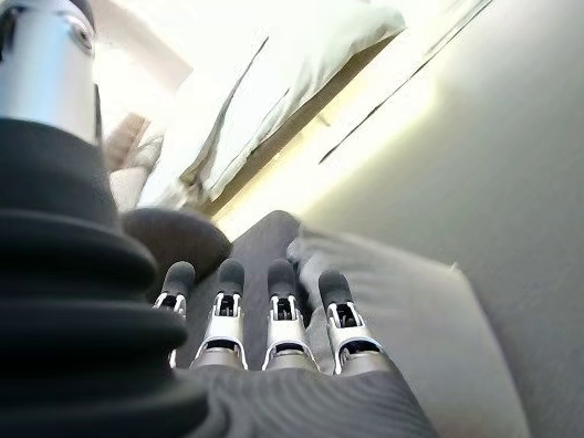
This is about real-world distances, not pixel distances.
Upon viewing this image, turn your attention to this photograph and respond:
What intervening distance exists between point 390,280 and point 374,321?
3.55 inches

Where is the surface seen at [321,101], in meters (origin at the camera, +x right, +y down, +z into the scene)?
(0.116, -0.482, 1.406)

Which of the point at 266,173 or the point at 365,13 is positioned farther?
the point at 266,173

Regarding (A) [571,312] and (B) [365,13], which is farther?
(B) [365,13]

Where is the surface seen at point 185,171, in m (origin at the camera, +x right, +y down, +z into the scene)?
(-0.524, -0.232, 1.619)

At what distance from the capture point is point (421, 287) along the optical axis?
620 mm

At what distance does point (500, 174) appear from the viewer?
0.884 meters

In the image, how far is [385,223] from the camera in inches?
41.77

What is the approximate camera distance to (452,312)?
60.8cm

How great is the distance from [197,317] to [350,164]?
838mm

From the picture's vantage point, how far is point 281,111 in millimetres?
1438

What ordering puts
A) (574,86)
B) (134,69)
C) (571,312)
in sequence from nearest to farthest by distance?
(571,312) < (574,86) < (134,69)

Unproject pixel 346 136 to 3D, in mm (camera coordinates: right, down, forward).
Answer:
(220, -341, 1441)

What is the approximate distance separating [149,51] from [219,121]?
247.5cm

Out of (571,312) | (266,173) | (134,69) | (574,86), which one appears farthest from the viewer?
(134,69)

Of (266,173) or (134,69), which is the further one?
(134,69)

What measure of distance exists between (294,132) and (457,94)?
61.4 cm

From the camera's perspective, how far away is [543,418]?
24.31 inches

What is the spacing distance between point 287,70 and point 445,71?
56.9 centimetres

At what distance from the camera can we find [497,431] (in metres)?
0.538

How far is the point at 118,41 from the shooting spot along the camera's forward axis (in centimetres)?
316.1

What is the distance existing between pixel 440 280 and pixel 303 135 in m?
1.021

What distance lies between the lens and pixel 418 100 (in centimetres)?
123.5
